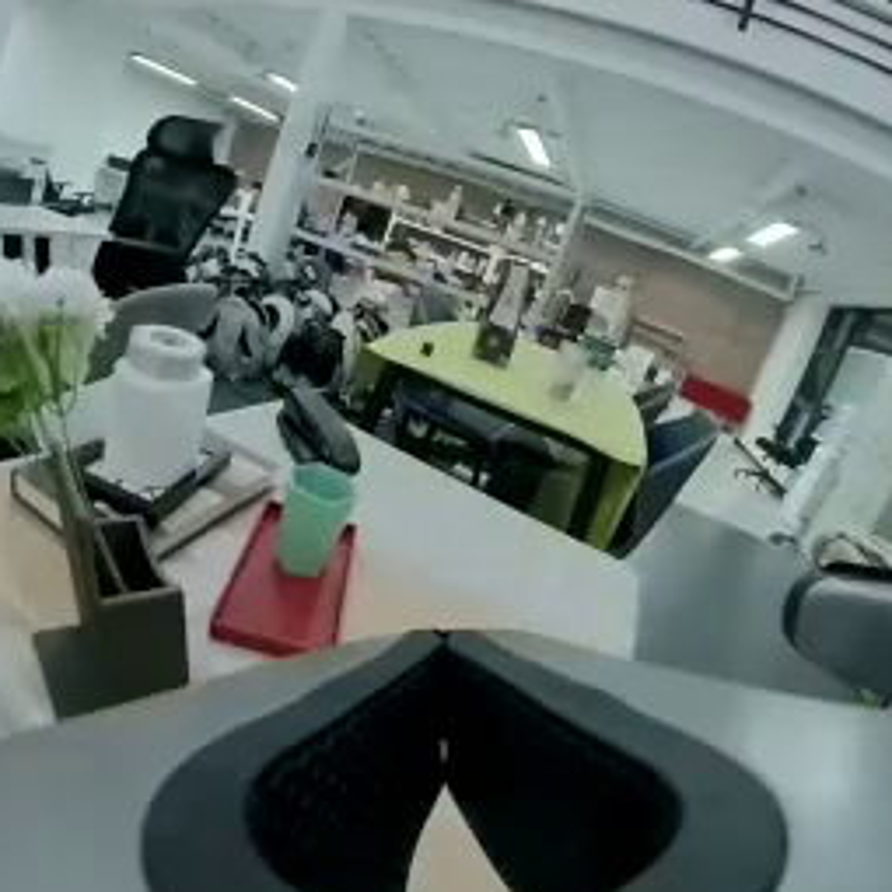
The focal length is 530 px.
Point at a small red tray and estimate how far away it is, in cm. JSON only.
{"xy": [278, 613], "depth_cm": 41.3}
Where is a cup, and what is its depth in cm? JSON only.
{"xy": [316, 501], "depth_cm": 44.3}
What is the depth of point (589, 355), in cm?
117.9
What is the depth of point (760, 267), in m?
4.768
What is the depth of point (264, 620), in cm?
40.0
